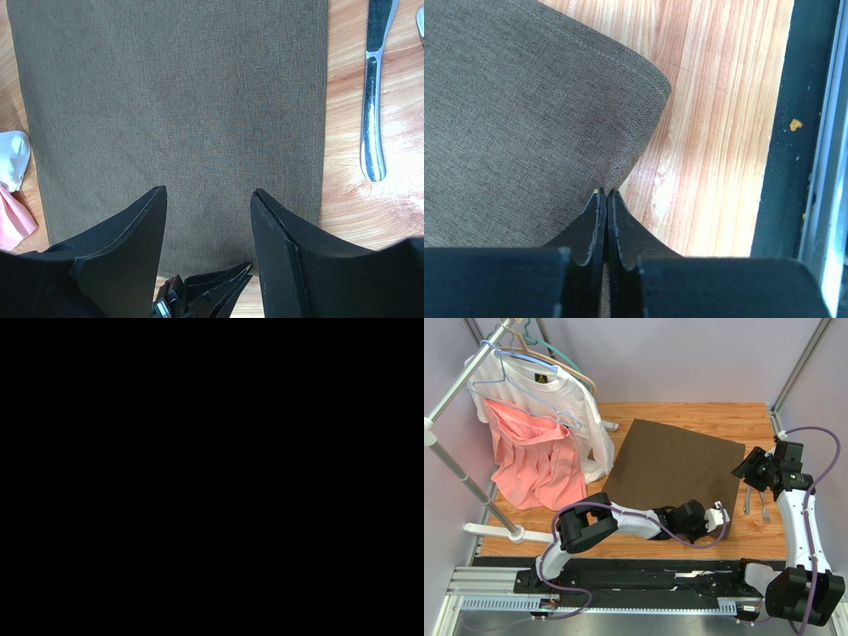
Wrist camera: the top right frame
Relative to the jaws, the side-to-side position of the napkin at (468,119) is 75 mm to the left.
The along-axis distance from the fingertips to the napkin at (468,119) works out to 34 mm.
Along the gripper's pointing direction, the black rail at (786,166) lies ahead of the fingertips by 29 mm.
